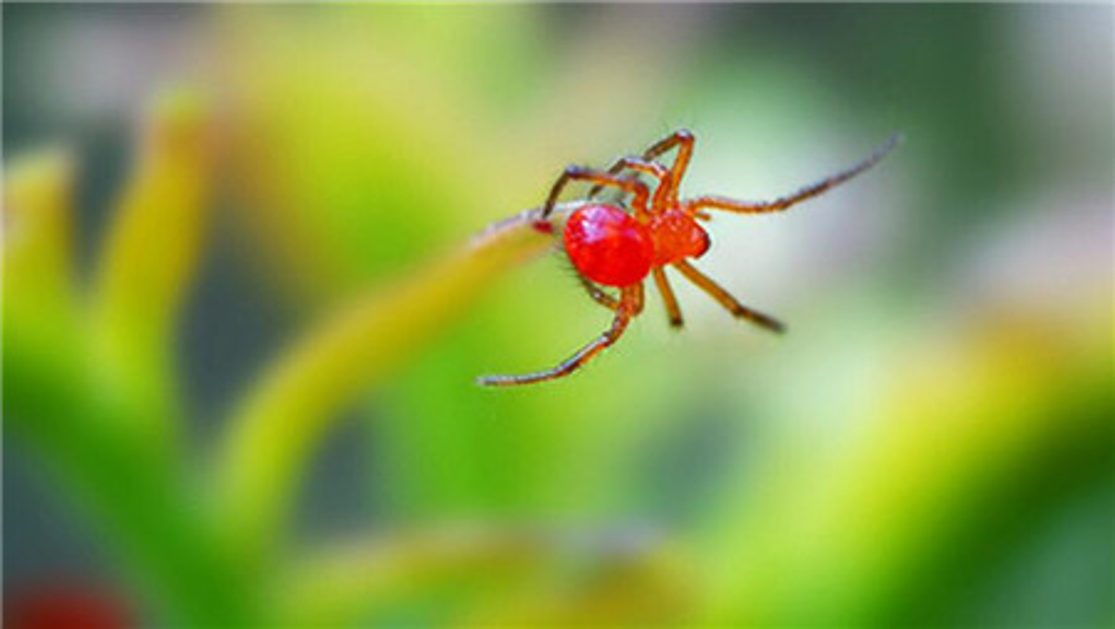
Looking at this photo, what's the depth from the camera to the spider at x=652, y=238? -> About 7 centimetres.
